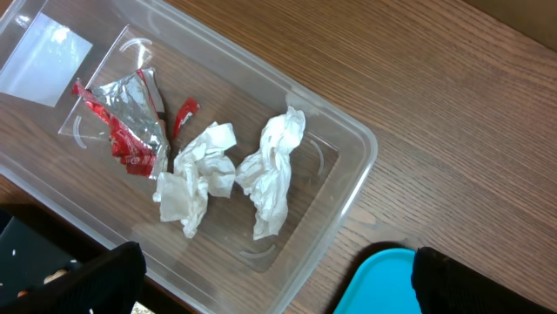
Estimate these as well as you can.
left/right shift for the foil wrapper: left by 6.7 inches
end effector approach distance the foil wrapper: 9.2 inches
